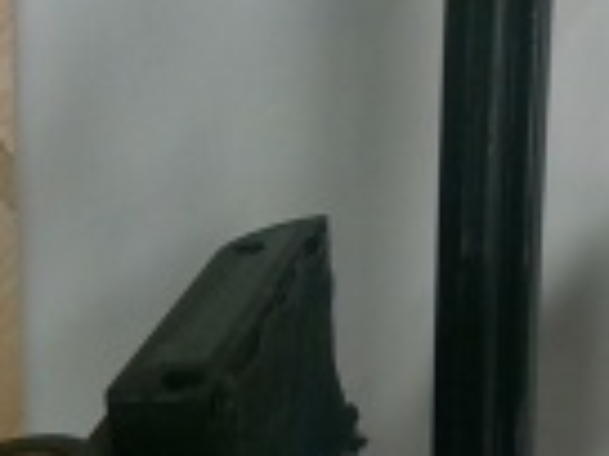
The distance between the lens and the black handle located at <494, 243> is 3.8 inches.
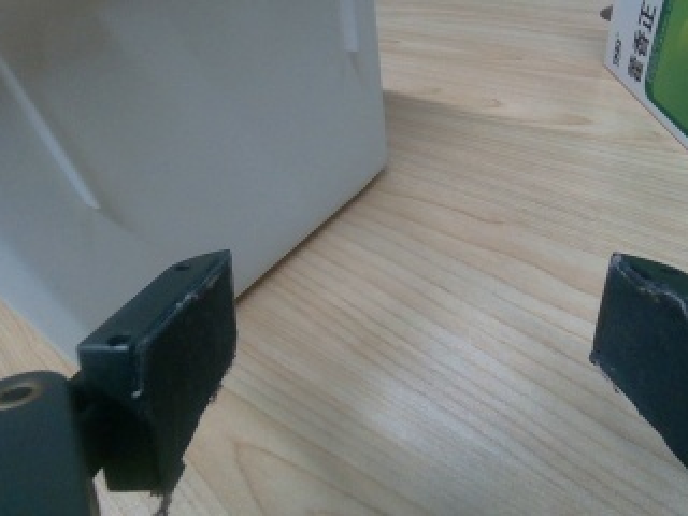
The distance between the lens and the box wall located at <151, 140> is 5.2 inches.
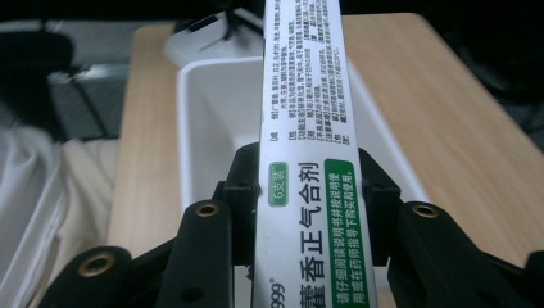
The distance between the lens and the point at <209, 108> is 13.1 inches.
